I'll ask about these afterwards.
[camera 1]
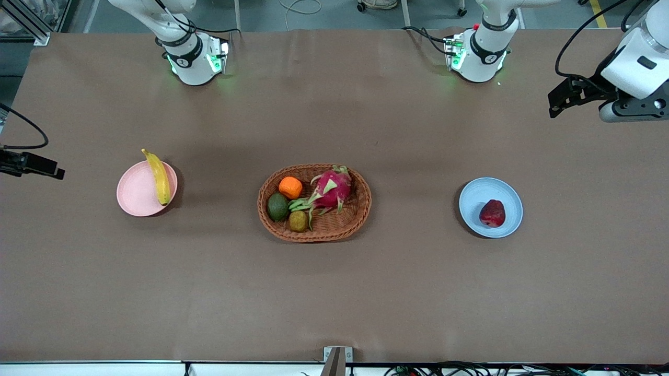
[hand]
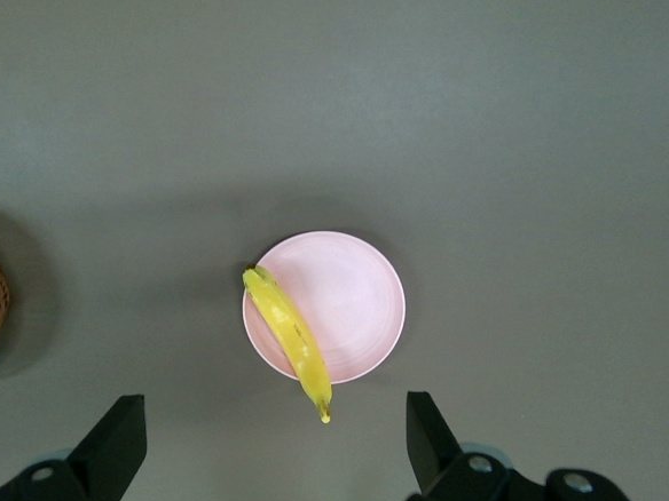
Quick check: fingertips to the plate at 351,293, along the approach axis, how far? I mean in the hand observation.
About 383 mm, forward only.
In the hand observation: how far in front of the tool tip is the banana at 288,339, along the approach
I'd say 352 mm.
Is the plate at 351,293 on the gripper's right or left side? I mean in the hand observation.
Looks like right.
